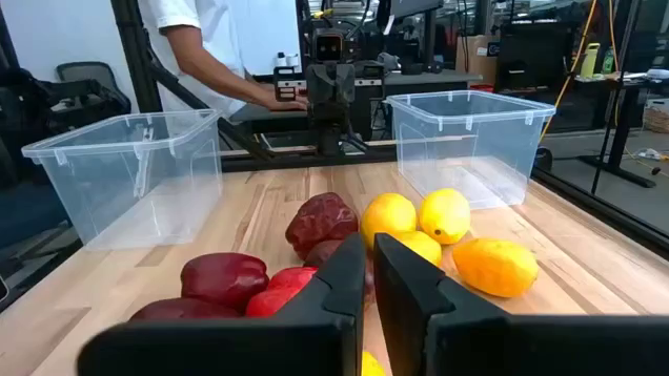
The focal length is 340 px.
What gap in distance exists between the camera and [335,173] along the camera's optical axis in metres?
0.709

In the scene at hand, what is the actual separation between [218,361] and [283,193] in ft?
1.965

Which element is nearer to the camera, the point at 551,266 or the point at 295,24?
the point at 551,266

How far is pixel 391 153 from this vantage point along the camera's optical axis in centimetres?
76.7

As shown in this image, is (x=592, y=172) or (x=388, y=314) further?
(x=592, y=172)

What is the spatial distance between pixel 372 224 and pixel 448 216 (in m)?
0.092

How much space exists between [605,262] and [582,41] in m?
2.446

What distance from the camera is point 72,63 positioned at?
10.461ft

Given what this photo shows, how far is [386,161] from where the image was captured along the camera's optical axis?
759 millimetres

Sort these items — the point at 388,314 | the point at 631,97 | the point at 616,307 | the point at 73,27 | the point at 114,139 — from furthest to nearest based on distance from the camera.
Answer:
the point at 73,27
the point at 631,97
the point at 114,139
the point at 616,307
the point at 388,314

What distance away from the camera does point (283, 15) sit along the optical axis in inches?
117.98

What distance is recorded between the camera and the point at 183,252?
45.8cm

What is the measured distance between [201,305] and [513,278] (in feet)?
0.919

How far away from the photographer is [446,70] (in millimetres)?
1184

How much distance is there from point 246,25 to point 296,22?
434mm

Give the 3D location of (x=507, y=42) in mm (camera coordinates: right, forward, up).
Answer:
(1096, 2123, 923)

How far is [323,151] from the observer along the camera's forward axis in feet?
2.469

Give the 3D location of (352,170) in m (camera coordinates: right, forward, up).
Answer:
(0.040, 0.723, 0.037)

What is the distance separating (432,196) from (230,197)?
36.5 centimetres

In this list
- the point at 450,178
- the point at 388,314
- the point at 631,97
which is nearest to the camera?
the point at 388,314

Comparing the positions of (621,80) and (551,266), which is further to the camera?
(621,80)

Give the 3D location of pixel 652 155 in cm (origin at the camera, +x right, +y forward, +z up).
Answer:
(295.5, 307.3, 29.8)

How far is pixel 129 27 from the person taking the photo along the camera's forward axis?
0.639 m
